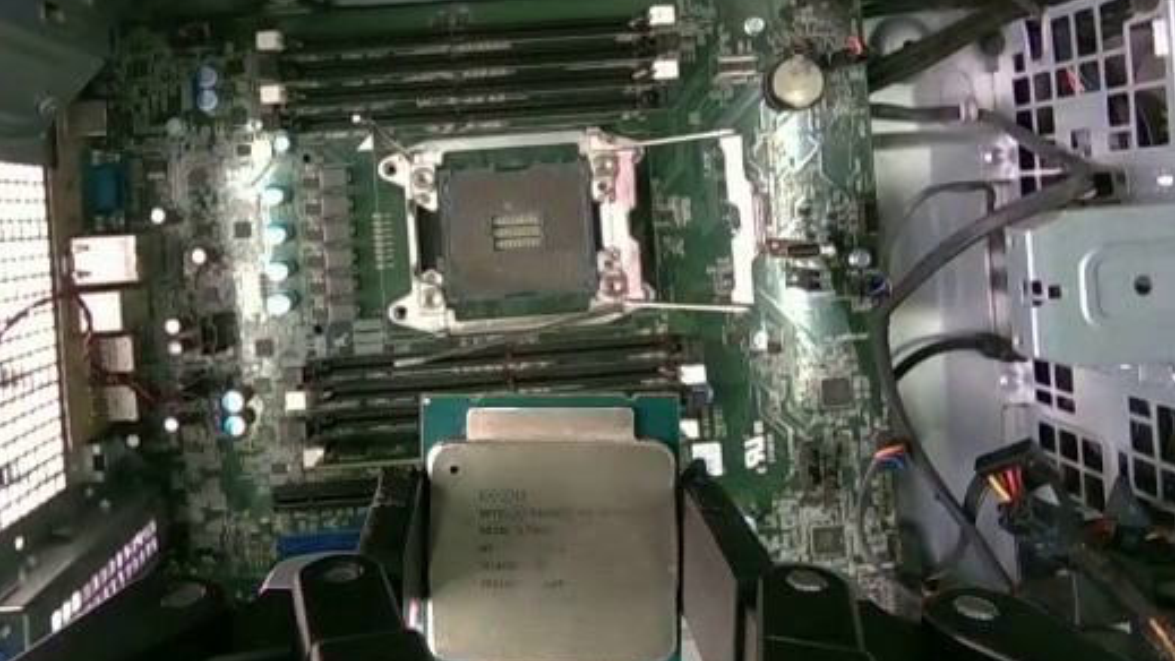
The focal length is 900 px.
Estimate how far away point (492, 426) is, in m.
0.156
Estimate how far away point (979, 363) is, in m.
0.365
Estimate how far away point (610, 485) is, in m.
0.150
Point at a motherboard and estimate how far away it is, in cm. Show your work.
Pixel: (392, 209)
Endpoints: (132, 292), (881, 292)
Span in pixels = 881 - 132 = 749 px
Real span ≈ 28.1 cm
Distance = focal length · real span / span in pixels = 900 · 28.1 / 749 = 33.8 cm
